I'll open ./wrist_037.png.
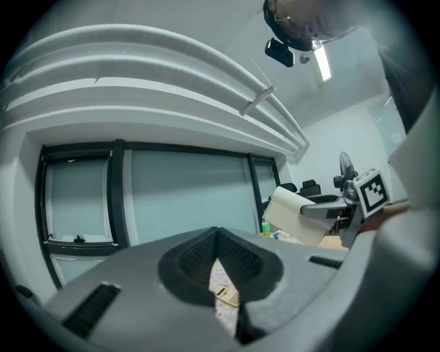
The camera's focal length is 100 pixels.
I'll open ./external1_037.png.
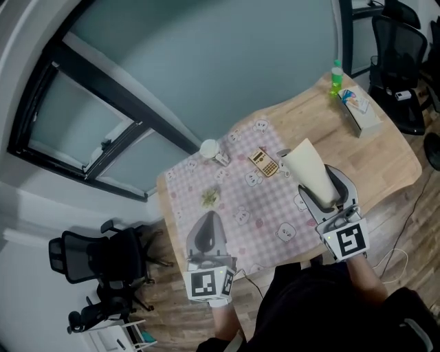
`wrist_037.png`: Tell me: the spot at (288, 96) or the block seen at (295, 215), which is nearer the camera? The block seen at (295, 215)
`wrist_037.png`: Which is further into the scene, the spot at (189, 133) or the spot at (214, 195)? The spot at (214, 195)
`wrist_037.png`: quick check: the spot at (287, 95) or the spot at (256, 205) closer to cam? The spot at (256, 205)
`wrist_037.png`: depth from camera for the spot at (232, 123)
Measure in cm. Around 110.8 cm
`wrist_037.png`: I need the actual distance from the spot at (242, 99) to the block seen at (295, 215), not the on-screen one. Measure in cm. Around 98.4 cm
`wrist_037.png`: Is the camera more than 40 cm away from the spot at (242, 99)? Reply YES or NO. YES
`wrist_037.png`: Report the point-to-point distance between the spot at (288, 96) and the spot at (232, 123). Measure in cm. Around 295.8 cm
